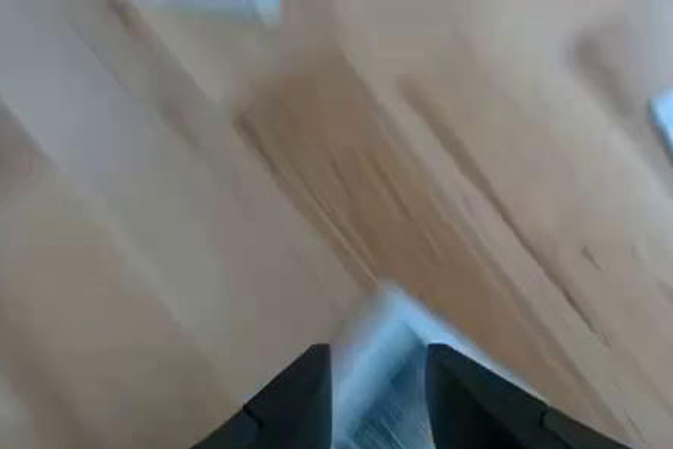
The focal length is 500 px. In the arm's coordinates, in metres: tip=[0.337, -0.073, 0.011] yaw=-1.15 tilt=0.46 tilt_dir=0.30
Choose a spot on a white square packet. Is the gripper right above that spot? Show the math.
White square packet: at (378, 403)
Spot straight below the gripper: (373, 358)
Error right in the picture ~ 0.001 m
Error up in the picture ~ -0.012 m
Picture right, in the arm's axes = (cos(yaw), sin(yaw)) = (cos(-1.15), sin(-1.15)) = (0.408, -0.913)
Picture up, in the arm's axes = (-sin(yaw), cos(yaw)) = (0.913, 0.408)
Move = error right * picture right + error up * picture up = 0.001 * (0.408, -0.913) + (-0.012) * (0.913, 0.408) = (-0.011, -0.006) m
New position = tip + move = (0.337, -0.073) + (-0.011, -0.006) = (0.326, -0.079) m
Distance to move = sqrt((-0.011)**2 + (-0.006)**2) = 0.013 m
Lined up (within 0.02 m)? 0.013 < 0.02, so yes
